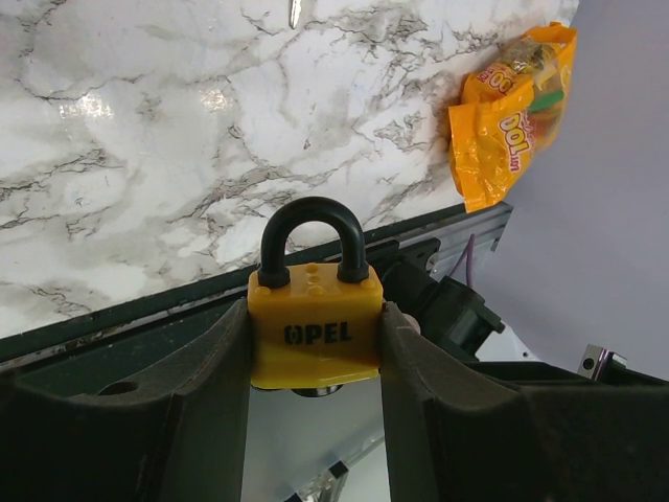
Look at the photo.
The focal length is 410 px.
If the marble's image x-coordinate (increasing rightward) were mistakenly reported using the orange snack packet at column 507, row 117's, would the value be too large or too small?

too large

If someone blew on the marble from the side facing the middle of the photo, which way would it drift in the image, left or right?

left

